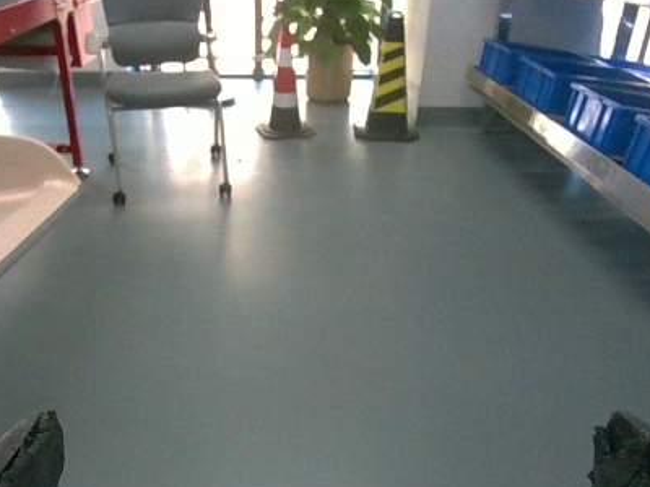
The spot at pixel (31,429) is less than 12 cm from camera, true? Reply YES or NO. YES
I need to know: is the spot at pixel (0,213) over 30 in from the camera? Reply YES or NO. NO
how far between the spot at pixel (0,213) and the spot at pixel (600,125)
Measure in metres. approx 2.249 m
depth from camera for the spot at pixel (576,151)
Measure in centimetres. Approximately 238.8 cm.
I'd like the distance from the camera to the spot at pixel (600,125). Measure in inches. Around 89.5 in.
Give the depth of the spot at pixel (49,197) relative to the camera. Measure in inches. 13.5 in from the camera.
